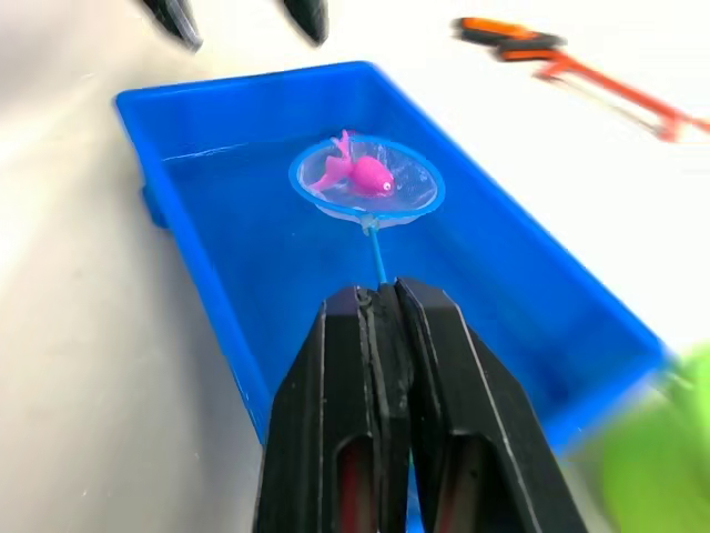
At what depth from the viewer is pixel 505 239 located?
10.25 inches

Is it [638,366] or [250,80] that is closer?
[638,366]

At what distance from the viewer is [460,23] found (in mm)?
641

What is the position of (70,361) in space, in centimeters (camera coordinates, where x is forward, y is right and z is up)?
(23.3, -15.4, -5.3)

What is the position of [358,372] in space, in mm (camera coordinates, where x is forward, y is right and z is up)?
(62, 1, -15)

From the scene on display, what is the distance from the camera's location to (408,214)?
0.207m

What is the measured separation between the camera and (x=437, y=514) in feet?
0.204

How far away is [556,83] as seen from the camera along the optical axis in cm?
59.7

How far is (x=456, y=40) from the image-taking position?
0.634 meters

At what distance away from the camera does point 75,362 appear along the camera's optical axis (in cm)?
23.3

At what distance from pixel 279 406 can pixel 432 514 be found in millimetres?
27

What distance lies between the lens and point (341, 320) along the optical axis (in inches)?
2.82

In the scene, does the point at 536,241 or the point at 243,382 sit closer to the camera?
the point at 243,382

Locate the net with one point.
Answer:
(368, 182)

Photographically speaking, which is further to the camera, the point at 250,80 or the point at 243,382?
the point at 250,80

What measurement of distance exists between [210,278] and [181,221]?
3.5 cm

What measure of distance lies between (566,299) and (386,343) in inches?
7.97
